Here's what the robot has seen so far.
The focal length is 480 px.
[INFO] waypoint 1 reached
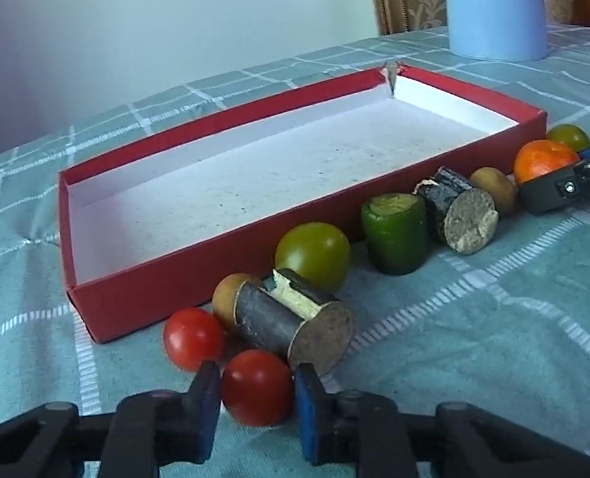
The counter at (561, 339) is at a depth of 16.8 cm.
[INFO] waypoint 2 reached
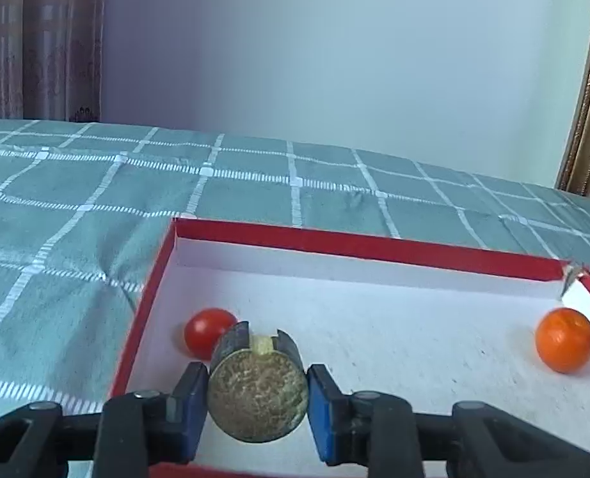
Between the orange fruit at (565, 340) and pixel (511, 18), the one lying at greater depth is pixel (511, 18).
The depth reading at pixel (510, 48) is 99.2 cm.
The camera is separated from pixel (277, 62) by 113.1 cm.
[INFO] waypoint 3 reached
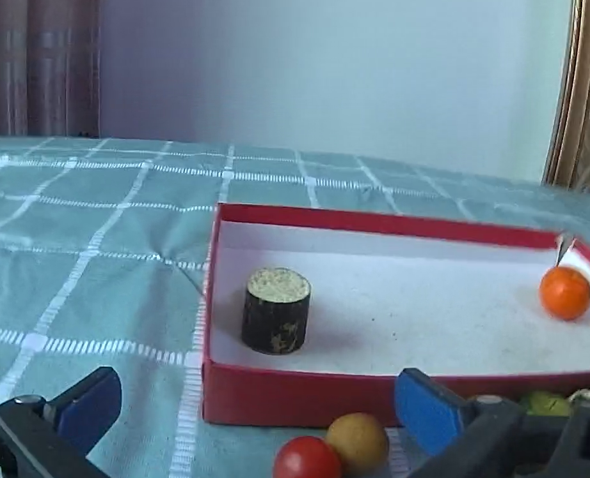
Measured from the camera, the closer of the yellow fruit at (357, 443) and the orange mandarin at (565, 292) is the yellow fruit.
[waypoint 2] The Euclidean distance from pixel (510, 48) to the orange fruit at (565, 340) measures 95.8 cm.
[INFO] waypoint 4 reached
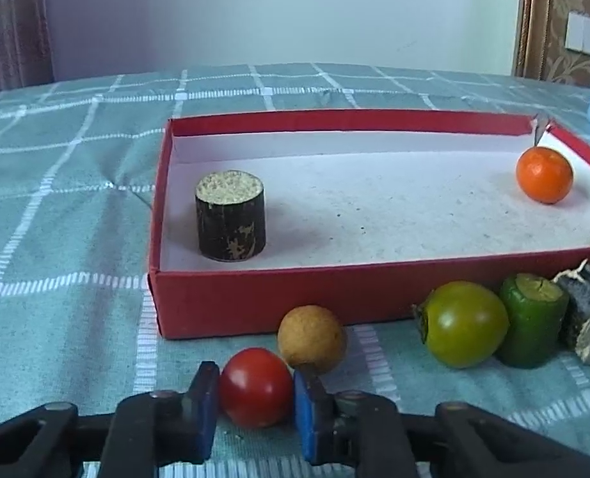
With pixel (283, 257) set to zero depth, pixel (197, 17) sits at 87.1 cm.
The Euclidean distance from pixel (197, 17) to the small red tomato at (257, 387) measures 117.3 cm.
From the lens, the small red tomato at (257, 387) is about 14.0 cm away.
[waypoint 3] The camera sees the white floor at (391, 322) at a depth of 29.0 cm.
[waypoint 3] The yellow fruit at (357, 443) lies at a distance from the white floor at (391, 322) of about 12.5 cm.
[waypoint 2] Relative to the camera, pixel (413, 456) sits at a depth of 7.6 cm.
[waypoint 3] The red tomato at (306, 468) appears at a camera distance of 15.9 cm.
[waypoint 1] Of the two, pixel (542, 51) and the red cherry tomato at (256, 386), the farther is pixel (542, 51).
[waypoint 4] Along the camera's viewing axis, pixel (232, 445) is 14.7 cm out.
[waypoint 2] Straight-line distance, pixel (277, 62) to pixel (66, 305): 100.0 cm.
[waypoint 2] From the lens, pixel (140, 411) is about 9.1 cm away.
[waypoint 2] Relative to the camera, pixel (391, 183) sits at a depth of 55.4 cm.
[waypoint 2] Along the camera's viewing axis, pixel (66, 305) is 25.8 cm out.
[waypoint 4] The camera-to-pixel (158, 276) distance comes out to 17.0 cm.
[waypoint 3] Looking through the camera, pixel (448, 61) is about 110.2 cm away.
